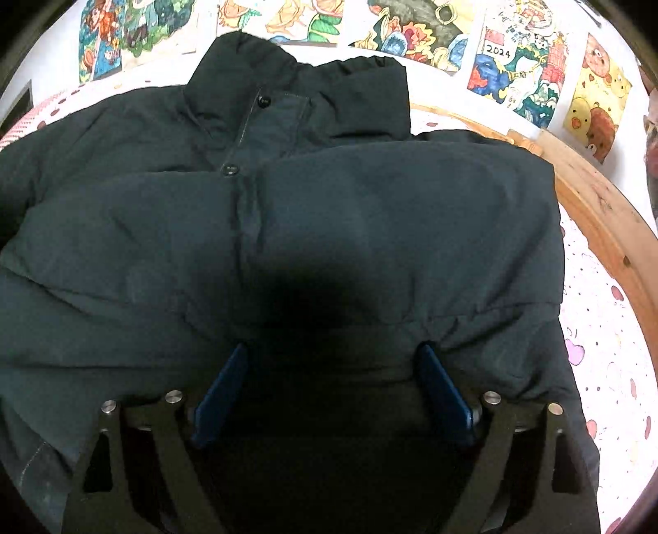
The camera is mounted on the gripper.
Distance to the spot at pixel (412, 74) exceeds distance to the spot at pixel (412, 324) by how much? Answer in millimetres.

~261 millimetres

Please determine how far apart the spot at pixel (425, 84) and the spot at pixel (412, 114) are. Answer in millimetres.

~189 millimetres

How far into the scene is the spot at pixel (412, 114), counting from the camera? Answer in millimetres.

~300 millimetres

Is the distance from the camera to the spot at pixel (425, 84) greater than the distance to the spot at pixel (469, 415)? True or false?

true

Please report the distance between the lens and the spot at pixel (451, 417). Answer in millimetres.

~71 millimetres

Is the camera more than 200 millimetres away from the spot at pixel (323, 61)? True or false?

true

